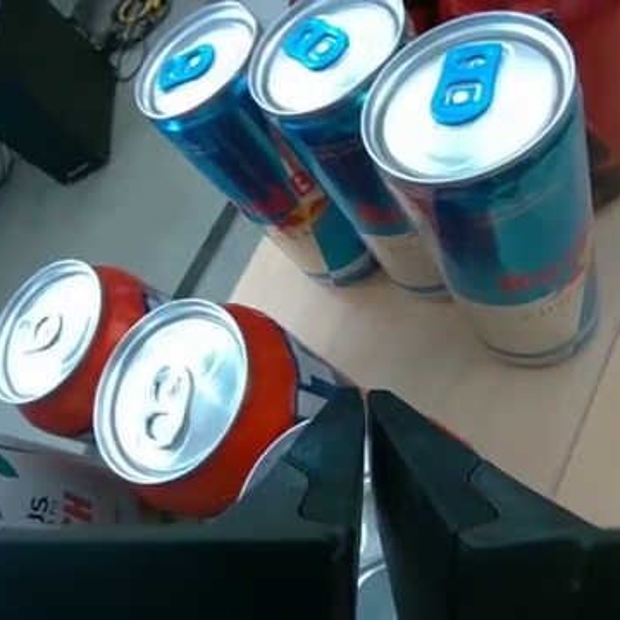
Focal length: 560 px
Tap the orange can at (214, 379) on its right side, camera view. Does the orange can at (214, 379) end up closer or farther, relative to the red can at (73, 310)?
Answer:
closer
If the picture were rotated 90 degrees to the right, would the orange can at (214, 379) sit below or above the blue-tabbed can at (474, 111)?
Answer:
above
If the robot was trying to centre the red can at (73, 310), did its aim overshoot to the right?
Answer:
yes
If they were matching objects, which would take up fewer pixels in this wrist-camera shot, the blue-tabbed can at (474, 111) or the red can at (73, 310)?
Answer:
the red can
